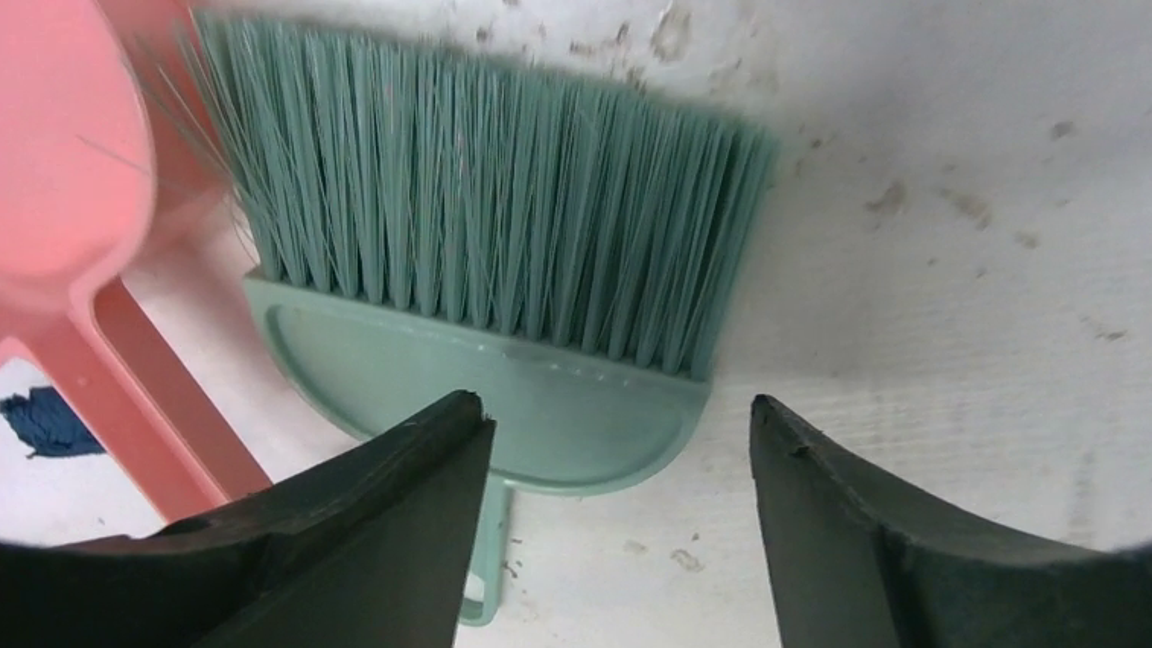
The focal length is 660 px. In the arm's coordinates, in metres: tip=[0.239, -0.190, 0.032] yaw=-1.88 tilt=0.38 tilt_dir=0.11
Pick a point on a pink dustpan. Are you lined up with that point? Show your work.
Pink dustpan: pixel (73, 186)
Going straight down, the gripper lands at: (625, 372)
Error right in the image ≈ -0.148 m
Error up in the image ≈ 0.036 m
Image right, in the arm's axes = (cos(yaw), sin(yaw)) = (cos(-1.88), sin(-1.88)) = (-0.304, -0.953)
Image up, in the arm's axes = (-sin(yaw), cos(yaw)) = (0.953, -0.304)
Move = error right * image right + error up * image up = -0.148 * (-0.304, -0.953) + 0.036 * (0.953, -0.304) = (0.079, 0.130) m
New position = tip + move = (0.239, -0.190) + (0.079, 0.130) = (0.318, -0.060) m
Distance to move = sqrt(0.079^2 + 0.130^2) = 0.152 m
Lined up (within 0.02 m)? 0.152 >= 0.02, so no
